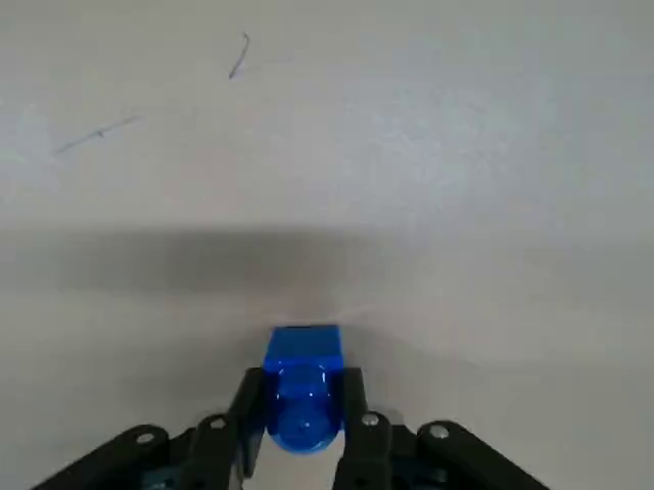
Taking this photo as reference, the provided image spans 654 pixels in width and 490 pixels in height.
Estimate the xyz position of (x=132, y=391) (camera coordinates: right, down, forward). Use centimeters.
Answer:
(-9.6, 7.1, 19.3)

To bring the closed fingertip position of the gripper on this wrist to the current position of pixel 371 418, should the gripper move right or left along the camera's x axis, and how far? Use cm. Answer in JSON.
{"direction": "right", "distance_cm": 2.0}

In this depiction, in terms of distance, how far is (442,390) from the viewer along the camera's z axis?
0.631 feet

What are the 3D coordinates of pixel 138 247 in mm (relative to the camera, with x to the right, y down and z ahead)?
(-89, 0, 185)

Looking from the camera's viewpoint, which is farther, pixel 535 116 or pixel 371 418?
pixel 535 116

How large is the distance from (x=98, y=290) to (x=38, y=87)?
0.315ft

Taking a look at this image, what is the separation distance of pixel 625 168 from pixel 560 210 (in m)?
0.04

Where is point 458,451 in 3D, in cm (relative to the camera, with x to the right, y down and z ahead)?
(3.1, 4.9, 9.3)

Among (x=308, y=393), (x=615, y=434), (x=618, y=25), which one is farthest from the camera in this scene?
(x=615, y=434)

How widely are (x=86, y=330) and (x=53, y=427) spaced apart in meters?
0.05

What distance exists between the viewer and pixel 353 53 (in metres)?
0.17

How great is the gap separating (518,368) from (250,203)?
151 millimetres

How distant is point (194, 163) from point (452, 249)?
12.6 cm

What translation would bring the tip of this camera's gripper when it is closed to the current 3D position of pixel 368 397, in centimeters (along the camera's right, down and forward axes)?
(2.8, 1.9, 3.7)

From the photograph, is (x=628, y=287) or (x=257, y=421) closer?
(x=257, y=421)

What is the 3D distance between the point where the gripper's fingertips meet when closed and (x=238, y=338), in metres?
0.05

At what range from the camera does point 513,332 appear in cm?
18.9

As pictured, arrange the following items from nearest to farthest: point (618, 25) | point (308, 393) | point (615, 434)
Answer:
point (308, 393), point (618, 25), point (615, 434)

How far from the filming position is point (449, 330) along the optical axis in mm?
189

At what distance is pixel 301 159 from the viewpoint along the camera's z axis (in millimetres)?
181

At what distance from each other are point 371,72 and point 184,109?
8.6 cm

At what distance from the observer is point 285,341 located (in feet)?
0.53

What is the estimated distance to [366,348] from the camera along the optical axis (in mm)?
190

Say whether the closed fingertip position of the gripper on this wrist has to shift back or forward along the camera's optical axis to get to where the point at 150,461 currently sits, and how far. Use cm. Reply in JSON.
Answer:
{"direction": "back", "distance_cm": 5.8}

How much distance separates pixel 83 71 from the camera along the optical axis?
17.7cm

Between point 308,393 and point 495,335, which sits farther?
point 495,335

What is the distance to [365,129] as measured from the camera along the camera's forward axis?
0.18 m
